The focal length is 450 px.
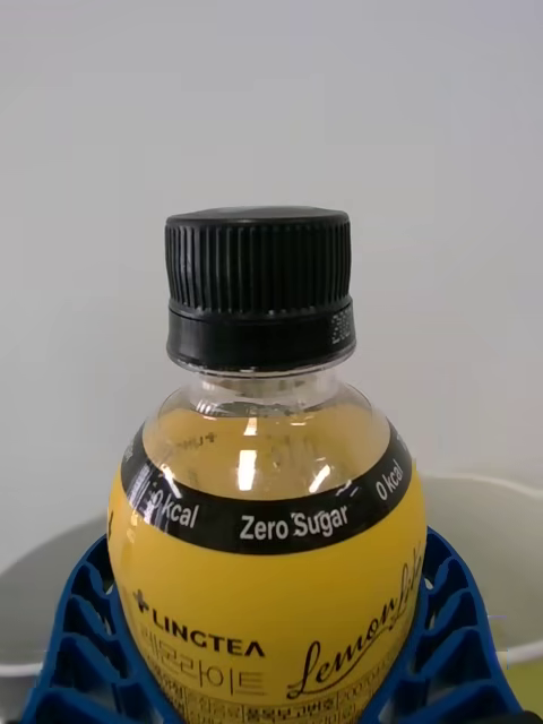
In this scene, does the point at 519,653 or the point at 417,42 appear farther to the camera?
the point at 417,42

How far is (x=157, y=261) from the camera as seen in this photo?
36.8cm

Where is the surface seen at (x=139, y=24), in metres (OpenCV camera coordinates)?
(-0.099, -0.258, 0.335)

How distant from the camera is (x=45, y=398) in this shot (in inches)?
16.12

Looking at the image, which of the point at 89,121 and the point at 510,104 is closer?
the point at 510,104

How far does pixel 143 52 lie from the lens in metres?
0.338

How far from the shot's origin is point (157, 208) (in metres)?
0.359

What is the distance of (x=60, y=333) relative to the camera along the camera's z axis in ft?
1.288

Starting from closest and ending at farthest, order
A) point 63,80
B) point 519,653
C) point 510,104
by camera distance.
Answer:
point 519,653 < point 510,104 < point 63,80

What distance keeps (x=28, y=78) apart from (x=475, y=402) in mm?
439

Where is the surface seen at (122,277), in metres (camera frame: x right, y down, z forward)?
(-0.124, -0.072, 0.374)

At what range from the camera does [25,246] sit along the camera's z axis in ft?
1.241

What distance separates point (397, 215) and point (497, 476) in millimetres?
226

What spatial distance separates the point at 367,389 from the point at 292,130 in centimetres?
21.2

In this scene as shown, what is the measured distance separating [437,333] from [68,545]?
1.201 feet

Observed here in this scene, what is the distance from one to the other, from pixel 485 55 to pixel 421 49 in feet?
0.149

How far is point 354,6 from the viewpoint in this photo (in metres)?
0.323

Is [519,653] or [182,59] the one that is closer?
[519,653]

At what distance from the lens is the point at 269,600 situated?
7.3 cm

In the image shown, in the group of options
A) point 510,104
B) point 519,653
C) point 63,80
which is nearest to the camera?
point 519,653

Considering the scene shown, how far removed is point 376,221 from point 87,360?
27.3cm

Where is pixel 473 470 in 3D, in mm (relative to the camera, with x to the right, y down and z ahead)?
(168, 88, 363)

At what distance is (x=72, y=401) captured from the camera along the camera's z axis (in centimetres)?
40.6
